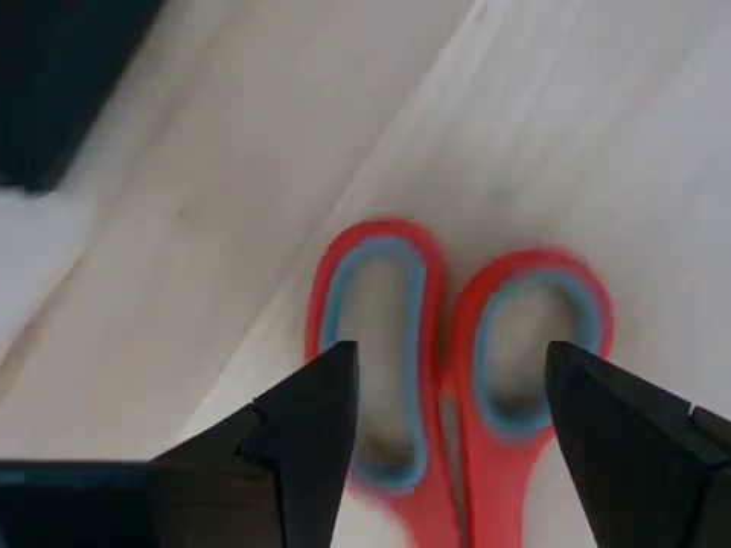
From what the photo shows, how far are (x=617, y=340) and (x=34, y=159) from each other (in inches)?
5.86

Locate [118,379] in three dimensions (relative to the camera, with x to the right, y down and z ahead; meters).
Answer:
(-0.066, 0.028, 0.134)

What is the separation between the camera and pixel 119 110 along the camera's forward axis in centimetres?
12.4

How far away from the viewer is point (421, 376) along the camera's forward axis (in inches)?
4.84

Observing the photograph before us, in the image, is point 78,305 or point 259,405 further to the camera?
point 78,305

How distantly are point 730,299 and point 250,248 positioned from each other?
0.392ft

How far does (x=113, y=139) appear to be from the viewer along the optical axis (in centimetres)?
12.5

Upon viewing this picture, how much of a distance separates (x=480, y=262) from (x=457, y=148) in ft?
0.09

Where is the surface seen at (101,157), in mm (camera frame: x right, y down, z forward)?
(-65, -29, 126)

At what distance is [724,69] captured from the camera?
10.8 centimetres

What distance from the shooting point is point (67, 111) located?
12.0 centimetres

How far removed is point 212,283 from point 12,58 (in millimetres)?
64

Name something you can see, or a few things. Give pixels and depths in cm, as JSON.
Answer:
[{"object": "red-handled scissors", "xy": [459, 366], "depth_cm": 12.1}]

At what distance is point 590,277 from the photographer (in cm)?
11.6

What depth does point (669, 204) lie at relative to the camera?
114 mm

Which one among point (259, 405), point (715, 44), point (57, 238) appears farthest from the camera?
point (57, 238)

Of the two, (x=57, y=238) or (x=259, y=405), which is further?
(x=57, y=238)

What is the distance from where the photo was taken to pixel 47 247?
13.1 cm
